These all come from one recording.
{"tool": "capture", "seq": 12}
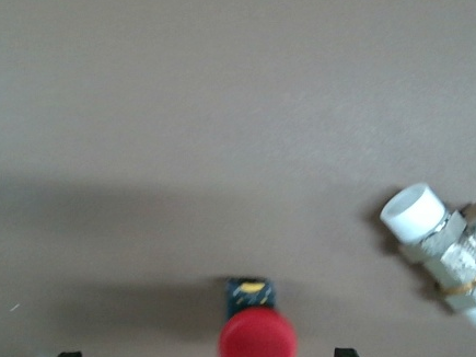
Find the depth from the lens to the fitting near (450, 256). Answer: approximately 246 mm
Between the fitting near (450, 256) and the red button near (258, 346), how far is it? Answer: approximately 129 mm
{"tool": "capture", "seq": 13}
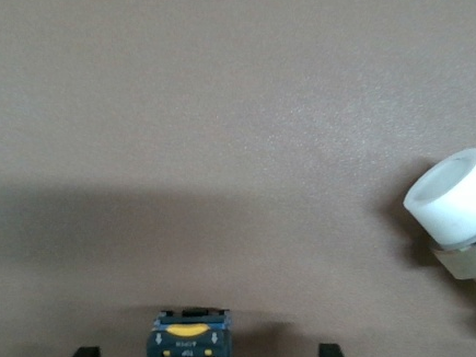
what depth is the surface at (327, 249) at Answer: approximately 175 mm
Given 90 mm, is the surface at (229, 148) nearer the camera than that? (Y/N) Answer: N
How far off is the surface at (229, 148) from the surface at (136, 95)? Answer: approximately 43 mm
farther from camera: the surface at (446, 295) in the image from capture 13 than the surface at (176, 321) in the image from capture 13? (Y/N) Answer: Y
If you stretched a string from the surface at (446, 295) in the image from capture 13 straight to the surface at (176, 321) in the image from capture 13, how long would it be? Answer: approximately 115 mm
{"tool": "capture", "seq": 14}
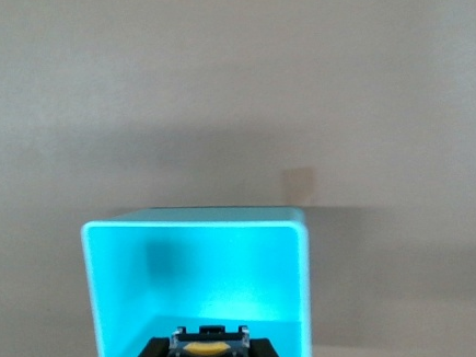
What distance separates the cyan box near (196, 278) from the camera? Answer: approximately 332 mm
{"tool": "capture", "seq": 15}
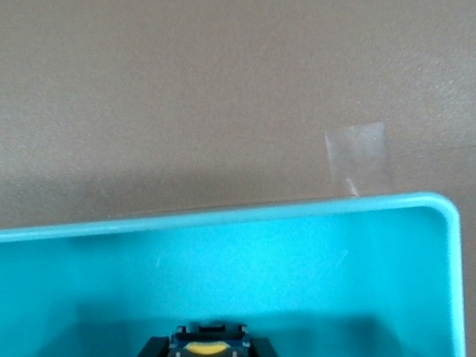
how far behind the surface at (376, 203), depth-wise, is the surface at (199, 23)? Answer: approximately 71 mm
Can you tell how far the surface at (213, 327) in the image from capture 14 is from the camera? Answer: approximately 154 mm
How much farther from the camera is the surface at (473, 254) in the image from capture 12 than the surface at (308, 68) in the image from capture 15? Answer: 80 mm
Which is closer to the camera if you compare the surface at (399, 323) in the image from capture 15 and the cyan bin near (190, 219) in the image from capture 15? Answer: the cyan bin near (190, 219) in the image from capture 15
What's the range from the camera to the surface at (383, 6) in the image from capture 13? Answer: approximately 177 mm
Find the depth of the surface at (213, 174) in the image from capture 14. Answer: approximately 316 mm
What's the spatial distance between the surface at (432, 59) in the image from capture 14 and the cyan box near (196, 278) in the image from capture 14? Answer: approximately 229 mm
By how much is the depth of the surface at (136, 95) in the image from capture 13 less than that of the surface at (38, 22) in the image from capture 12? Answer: 89 mm
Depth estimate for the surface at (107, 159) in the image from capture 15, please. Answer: approximately 175 mm
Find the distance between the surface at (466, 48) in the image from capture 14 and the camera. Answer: approximately 269 mm
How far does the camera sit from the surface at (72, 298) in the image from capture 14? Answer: approximately 360 mm
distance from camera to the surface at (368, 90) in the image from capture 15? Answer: approximately 167 mm
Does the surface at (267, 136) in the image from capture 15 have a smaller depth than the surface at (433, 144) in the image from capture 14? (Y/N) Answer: Y
